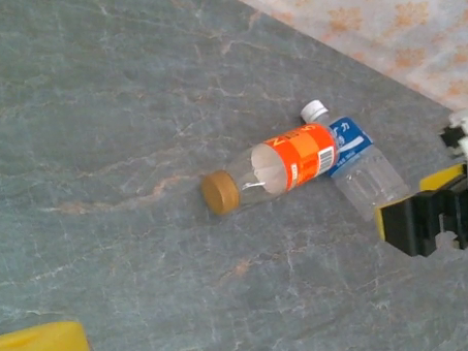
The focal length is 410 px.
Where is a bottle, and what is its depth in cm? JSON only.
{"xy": [363, 173], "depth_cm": 47.6}
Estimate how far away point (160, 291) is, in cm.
35.8
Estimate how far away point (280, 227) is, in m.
0.45
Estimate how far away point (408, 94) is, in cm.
69.3
